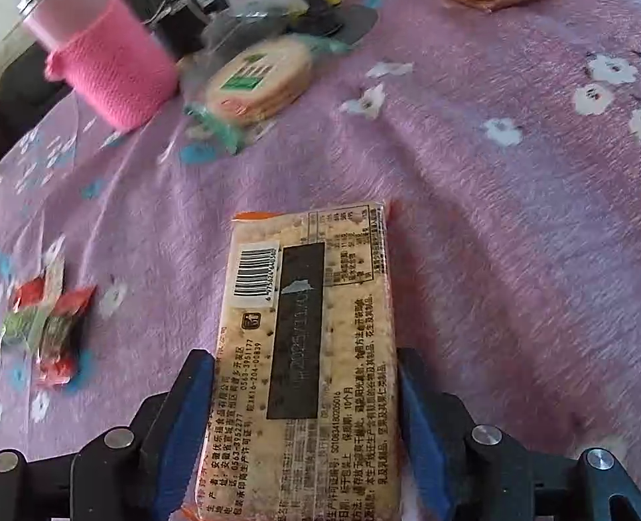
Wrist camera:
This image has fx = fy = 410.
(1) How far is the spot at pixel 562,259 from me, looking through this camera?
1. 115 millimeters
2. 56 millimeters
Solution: 1
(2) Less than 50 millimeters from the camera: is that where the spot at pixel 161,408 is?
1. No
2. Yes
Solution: 1
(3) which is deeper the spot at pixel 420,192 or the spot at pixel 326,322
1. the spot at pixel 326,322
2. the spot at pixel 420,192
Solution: 2
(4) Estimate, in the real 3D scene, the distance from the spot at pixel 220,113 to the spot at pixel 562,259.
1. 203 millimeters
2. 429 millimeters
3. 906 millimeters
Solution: 1
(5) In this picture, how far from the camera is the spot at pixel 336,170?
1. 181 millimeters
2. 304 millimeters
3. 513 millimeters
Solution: 1
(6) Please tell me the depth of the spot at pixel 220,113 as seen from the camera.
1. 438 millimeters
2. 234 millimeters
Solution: 2
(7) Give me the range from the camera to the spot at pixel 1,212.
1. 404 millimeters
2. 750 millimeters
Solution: 1
